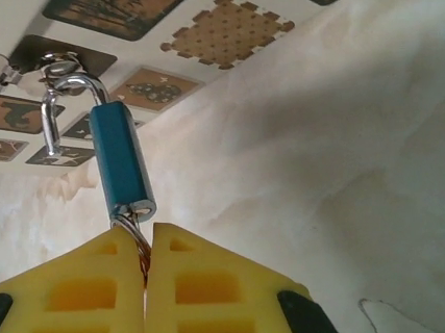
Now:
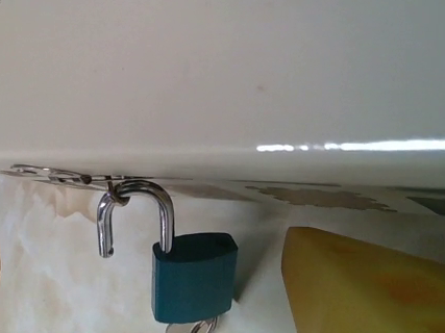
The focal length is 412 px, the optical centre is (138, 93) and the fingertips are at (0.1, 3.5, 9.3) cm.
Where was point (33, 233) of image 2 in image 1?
[52, 230]
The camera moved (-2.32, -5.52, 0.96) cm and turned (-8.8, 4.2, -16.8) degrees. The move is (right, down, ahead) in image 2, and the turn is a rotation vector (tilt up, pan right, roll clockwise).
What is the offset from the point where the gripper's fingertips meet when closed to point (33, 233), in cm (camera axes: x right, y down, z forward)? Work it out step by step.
Match in image 1: (52, 230)
Lens distortion: small
Without the rotation = (52, 230) rotated by (8.8, -4.2, 16.8) degrees = (-3, 131)
Shift in y = 131 - 233 = -102 px
Pixels from centre = 131 - 93 = 38 px
Depth = (focal length * move down - pixels from centre * move ahead) / shift = (412 * (-5.52) - 38 * 0.96) / (-102) = (-2274.24 - 36.48) / (-102) = -2310.72 / (-102) = 22.7 cm
Right of the camera = (x - centre x) * depth / focal length = (33 - 138) * 22.7 / 412 = -5.8 cm
Down from the camera = (y - centre y) * depth / focal length = (233 - 93) * 22.7 / 412 = 7.7 cm
Offset = (right, down, depth) - fingertips = (-5.8, 7.7, 22.7) - (0.1, 3.5, 9.3) = (-5.9, 4.2, 13.4) cm
If I closed now, would that point be between the fingertips? no
